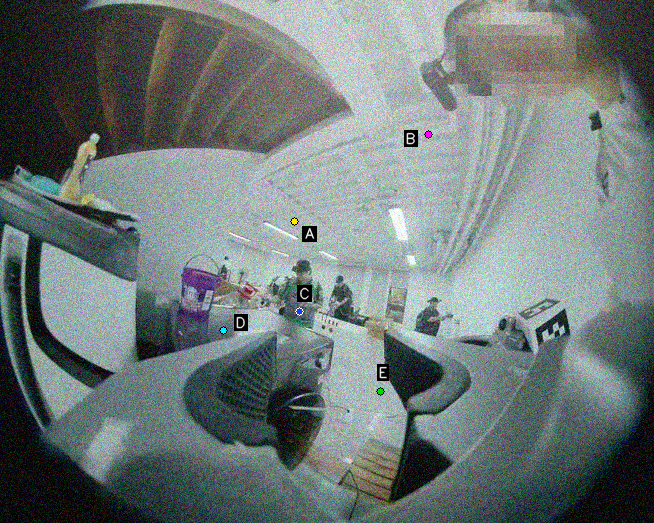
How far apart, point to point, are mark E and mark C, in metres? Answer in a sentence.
A string stretched from mark E to mark C would measure 1.72 meters.

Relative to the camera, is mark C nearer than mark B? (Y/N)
N

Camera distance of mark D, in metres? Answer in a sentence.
The picture puts mark D at a depth of 0.45 meters.

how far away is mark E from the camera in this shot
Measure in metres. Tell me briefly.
Measured from the camera, mark E is 1.77 meters away.

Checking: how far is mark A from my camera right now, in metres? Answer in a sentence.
Relative to the camera, mark A sits at a depth of 3.91 meters.

